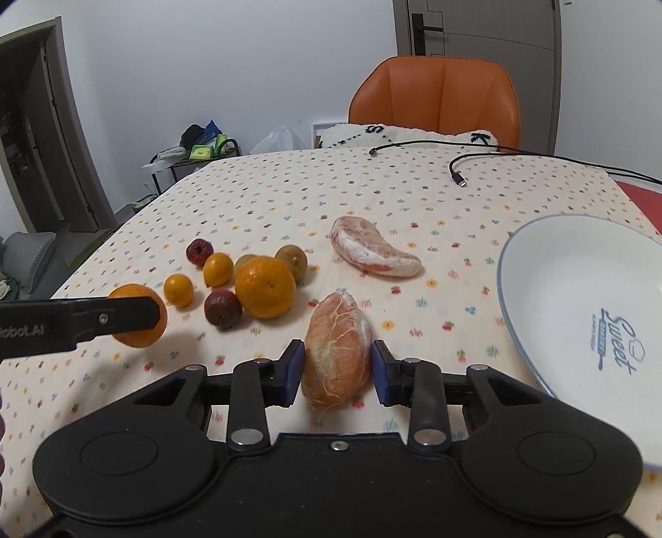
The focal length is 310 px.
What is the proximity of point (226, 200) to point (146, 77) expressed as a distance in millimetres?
2069

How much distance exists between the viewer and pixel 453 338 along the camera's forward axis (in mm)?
170

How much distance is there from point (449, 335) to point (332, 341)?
0.081 metres

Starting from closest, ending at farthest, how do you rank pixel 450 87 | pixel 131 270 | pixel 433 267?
pixel 433 267, pixel 131 270, pixel 450 87

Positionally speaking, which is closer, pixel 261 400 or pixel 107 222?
pixel 261 400

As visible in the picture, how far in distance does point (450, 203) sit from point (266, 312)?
0.701 ft

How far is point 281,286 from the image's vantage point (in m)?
0.191

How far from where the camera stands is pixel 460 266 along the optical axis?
0.219 meters

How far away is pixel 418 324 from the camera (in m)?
0.183

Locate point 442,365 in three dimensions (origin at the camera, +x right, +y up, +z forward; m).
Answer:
(0.060, -0.053, 0.157)

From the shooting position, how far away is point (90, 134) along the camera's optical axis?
5.983 ft

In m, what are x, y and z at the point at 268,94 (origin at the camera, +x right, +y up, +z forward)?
(-0.363, 1.001, 1.561)

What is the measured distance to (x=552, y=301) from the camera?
0.167 m

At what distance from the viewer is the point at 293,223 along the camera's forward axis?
0.983 feet

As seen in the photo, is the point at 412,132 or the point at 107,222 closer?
the point at 412,132

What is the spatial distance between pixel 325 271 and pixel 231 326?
8.1 centimetres

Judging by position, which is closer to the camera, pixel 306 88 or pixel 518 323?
pixel 518 323

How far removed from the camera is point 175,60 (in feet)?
4.840

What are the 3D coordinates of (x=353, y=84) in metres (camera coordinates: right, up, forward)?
(0.114, 0.977, 1.441)

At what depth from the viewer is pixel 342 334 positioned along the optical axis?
13.3 cm

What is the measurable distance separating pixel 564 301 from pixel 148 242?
1.321ft

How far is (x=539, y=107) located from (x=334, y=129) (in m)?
1.258

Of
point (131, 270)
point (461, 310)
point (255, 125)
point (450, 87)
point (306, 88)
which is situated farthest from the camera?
point (255, 125)
